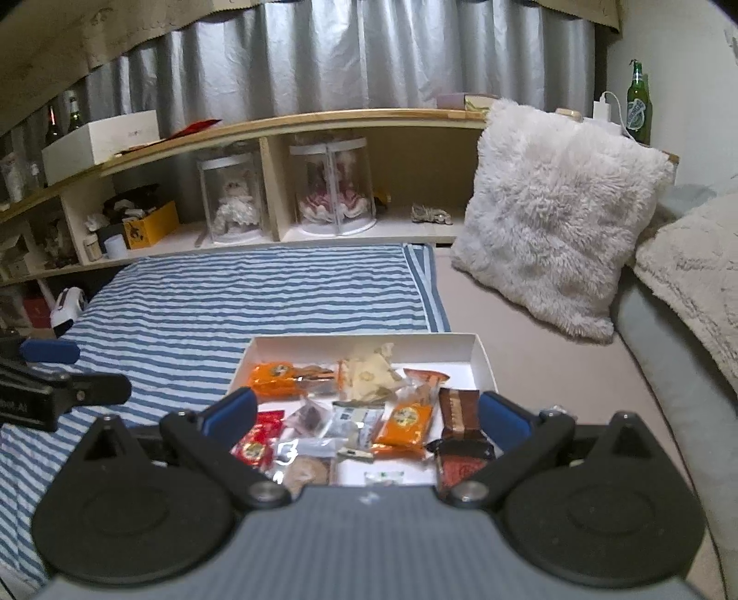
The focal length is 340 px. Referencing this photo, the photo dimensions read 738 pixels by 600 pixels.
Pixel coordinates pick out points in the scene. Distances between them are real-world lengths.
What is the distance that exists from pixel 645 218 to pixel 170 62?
1.322 metres

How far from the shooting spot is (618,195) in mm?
409

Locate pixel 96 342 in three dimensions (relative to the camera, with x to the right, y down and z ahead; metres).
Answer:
(-0.529, 0.055, 0.512)

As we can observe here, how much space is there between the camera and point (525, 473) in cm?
6.1

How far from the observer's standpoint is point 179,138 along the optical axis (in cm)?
61.9

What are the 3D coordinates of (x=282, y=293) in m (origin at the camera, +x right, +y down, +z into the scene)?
(-0.162, -0.038, 0.631)

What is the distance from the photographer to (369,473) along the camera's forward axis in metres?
0.350

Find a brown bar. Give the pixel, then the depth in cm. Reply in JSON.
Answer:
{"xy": [458, 410], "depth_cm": 40.0}

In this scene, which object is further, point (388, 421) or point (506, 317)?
point (506, 317)

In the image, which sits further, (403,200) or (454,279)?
(403,200)

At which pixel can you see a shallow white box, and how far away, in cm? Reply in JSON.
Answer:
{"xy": [479, 355], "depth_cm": 44.5}

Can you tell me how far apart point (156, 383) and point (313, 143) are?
0.573 m

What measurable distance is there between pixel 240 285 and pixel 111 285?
39.5cm

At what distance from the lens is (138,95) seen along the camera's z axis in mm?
812

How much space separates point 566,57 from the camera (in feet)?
2.315

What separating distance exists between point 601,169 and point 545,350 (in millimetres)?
313

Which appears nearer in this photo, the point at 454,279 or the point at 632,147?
the point at 632,147

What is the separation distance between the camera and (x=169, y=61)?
743 mm

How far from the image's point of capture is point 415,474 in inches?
13.76

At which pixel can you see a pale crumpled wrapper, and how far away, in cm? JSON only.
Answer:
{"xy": [369, 374], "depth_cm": 43.4}

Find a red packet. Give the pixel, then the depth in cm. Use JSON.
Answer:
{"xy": [258, 443], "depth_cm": 35.6}
